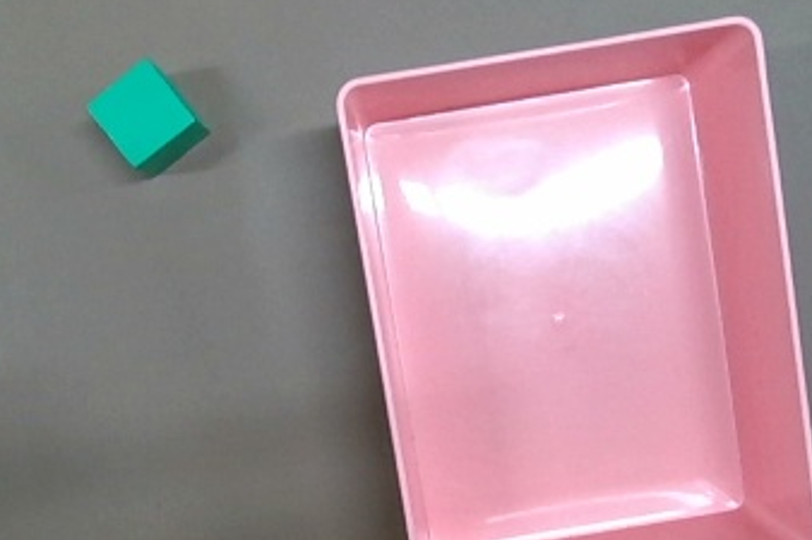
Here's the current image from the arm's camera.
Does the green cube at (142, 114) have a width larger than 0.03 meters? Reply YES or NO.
YES.

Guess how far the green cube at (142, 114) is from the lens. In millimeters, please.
Roughly 565 millimeters.

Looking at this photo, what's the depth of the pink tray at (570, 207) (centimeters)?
Roughly 61.7 centimeters.

